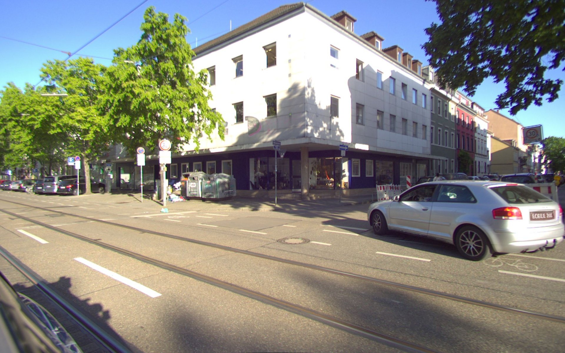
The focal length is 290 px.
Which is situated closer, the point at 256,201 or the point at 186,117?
the point at 186,117

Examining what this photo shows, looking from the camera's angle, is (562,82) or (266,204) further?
(266,204)

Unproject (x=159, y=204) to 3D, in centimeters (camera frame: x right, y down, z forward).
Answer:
(-732, 171, 1804)

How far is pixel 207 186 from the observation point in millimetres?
16959

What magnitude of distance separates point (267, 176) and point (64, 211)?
36.6 feet

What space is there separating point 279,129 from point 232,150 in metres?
3.32

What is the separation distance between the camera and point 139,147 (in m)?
22.0

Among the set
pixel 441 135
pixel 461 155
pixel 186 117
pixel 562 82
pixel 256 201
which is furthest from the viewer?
pixel 461 155

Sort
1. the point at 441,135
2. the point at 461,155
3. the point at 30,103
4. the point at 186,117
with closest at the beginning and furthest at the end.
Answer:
the point at 186,117, the point at 30,103, the point at 441,135, the point at 461,155

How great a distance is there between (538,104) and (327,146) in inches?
369

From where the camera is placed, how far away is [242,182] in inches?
823

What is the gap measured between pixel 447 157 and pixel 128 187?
38.9 m

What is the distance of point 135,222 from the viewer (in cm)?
1034

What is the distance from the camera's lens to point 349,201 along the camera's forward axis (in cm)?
1792

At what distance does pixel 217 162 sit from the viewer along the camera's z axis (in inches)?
893

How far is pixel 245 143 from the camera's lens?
811 inches

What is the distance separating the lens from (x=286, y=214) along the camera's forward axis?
12596 millimetres

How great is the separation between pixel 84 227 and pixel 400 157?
23960 mm

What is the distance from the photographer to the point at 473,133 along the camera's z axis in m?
46.2

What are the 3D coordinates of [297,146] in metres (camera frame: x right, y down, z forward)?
(1.12, -1.64, 16.83)

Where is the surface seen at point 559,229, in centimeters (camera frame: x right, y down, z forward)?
(416, 77, 435)

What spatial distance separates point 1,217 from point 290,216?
40.3ft

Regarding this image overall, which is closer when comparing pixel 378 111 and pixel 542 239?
pixel 542 239
